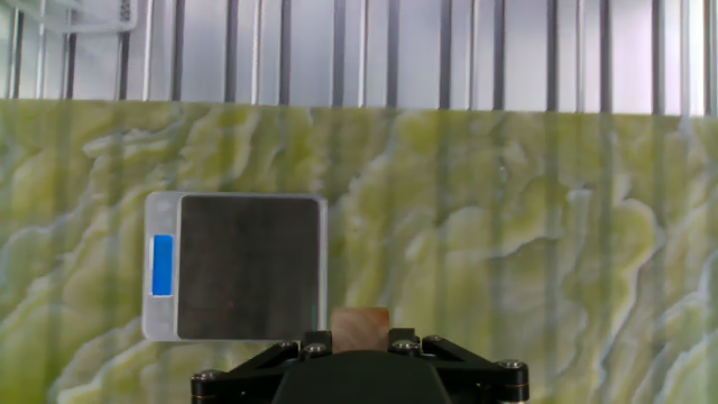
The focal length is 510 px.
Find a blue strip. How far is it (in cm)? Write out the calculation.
Location: (163, 240)
Edges: (161, 295), (163, 235)
Size in the image = sqrt((163 - 161)**2 + (295 - 235)**2) = 60 px
True size ~ 4.3 cm
Distance = focal length * true size / size in the image = 510 * 4.3 / 60 = 36.5 cm
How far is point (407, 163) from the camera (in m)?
0.376
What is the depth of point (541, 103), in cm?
38.0
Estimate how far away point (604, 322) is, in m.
0.373
